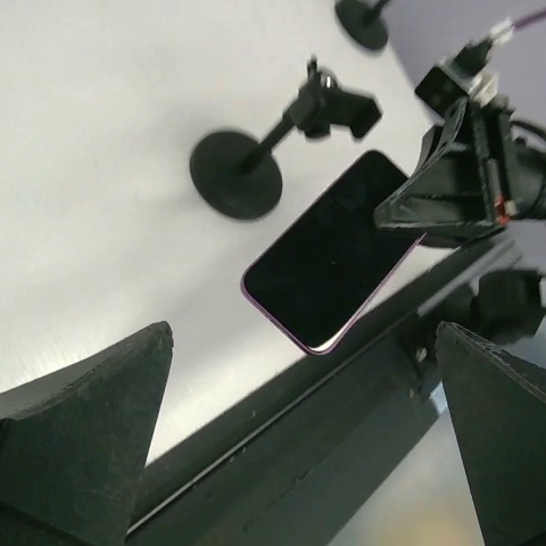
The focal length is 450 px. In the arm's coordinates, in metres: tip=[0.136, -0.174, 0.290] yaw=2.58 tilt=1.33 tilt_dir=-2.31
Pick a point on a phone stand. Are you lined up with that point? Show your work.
Phone stand: pixel (233, 167)
Going straight down, the gripper lands at: (109, 407)
Error right in the image ~ 0.085 m
Error up in the image ~ 0.260 m
Image right, in the arm's axes = (cos(yaw), sin(yaw)) = (cos(2.58), sin(2.58)) = (-0.846, 0.533)
Image up, in the arm's axes = (-sin(yaw), cos(yaw)) = (-0.533, -0.846)
Move = error right * image right + error up * image up = 0.085 * (-0.846, 0.533) + 0.260 * (-0.533, -0.846) = (-0.210, -0.175) m
Goal = tip + move = (0.136, -0.174) + (-0.210, -0.175) = (-0.074, -0.349) m
Distance to move = sqrt((-0.210)**2 + (-0.175)**2) = 0.273 m
Lined up (within 0.02 m)? 0.273 >= 0.02, so no
